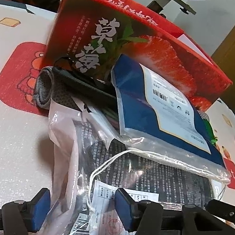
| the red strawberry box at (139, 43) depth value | 0.259m |
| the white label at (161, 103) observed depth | 0.232m |
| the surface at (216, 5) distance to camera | 0.851m |
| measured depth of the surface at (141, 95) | 0.214m |
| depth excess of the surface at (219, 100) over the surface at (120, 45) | 0.476m |
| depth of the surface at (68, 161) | 0.142m |
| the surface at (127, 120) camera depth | 0.164m |
